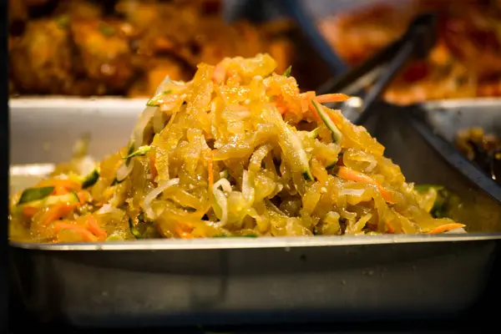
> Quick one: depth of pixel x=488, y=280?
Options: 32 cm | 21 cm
32 cm
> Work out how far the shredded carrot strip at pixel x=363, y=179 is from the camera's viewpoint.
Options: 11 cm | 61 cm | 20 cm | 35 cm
35 cm
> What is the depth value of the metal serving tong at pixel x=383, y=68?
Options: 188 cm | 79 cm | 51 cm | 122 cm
51 cm
